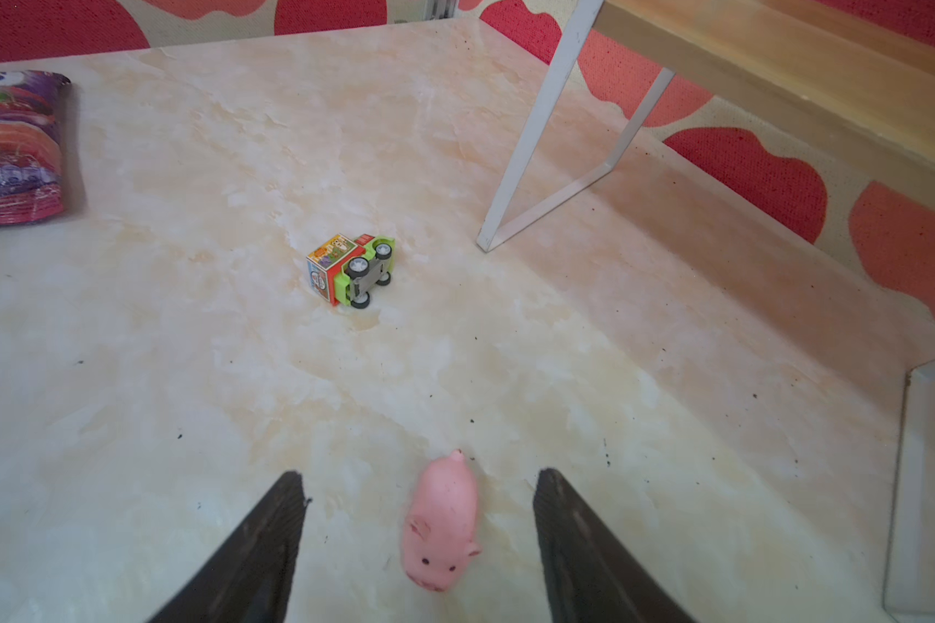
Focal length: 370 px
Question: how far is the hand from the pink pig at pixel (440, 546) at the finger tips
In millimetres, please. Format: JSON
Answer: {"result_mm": 91}

